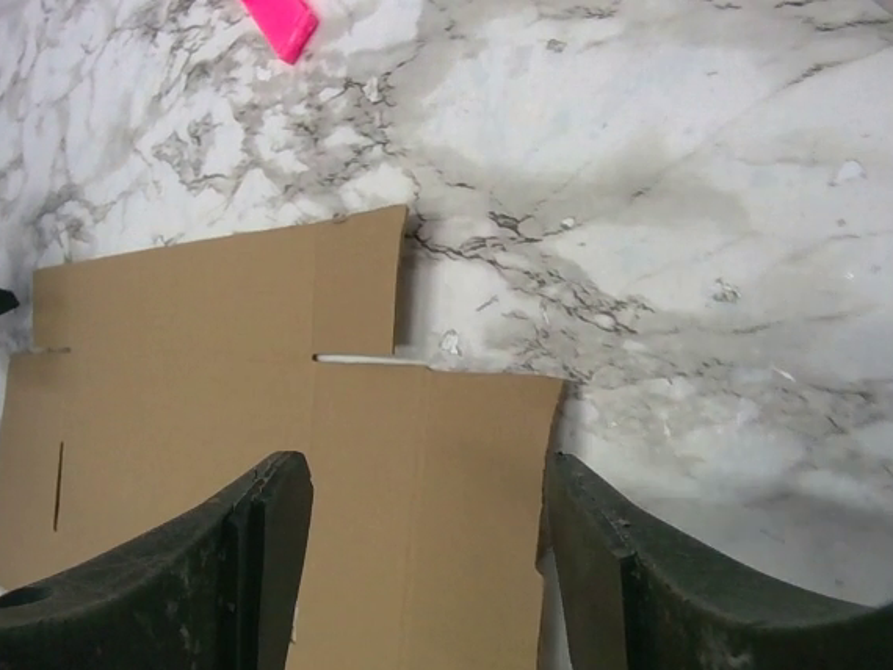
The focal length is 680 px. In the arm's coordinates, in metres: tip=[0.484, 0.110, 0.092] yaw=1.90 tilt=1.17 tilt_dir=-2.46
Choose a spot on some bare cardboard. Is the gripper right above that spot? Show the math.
Bare cardboard: pixel (176, 384)
Going straight down, the gripper lands at: (592, 473)
Error right in the image ≈ -0.246 m
Error up in the image ≈ 0.053 m
Image right, in the arm's axes = (cos(yaw), sin(yaw)) = (cos(1.90), sin(1.90)) = (-0.323, 0.946)
Image up, in the arm's axes = (-sin(yaw), cos(yaw)) = (-0.946, -0.323)
Move = error right × image right + error up × image up = -0.246 × (-0.323, 0.946) + 0.053 × (-0.946, -0.323) = (0.029, -0.250) m
Goal = tip + move = (0.484, 0.110) + (0.029, -0.250) = (0.513, -0.140) m
Length of the move = √(0.029² + (-0.250)²) = 0.252 m
Lined up (within 0.02 m)? 0.252 ≥ 0.02, so no
